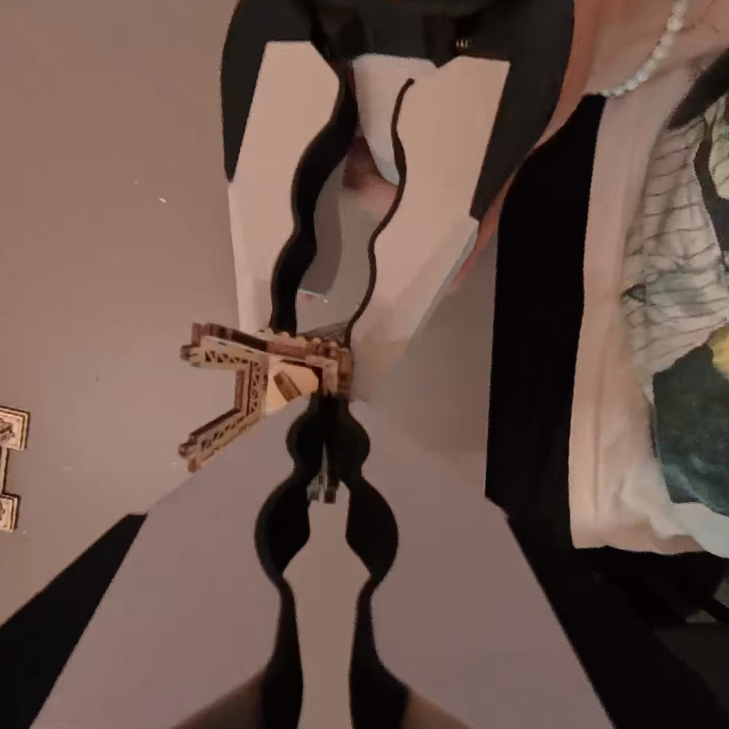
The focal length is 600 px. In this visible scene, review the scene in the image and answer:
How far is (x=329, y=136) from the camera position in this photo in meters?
0.180

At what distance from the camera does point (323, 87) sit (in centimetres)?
18.0

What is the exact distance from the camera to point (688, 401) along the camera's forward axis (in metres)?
0.391

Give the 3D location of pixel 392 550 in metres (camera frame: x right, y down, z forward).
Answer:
(0.004, 0.029, 0.088)

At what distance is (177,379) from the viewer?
38.3cm

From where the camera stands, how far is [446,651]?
7.0 cm

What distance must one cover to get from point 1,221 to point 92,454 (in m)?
0.148

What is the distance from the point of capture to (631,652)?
2.82 inches

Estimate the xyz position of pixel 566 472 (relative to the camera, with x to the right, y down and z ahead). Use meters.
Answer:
(0.155, 0.088, 0.469)

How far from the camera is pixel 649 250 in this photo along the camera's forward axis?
0.407 m

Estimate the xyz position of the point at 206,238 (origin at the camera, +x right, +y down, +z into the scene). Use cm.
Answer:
(-9.6, -7.1, 37.5)

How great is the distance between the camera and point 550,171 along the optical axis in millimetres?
454

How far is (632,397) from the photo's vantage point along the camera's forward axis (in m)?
0.453
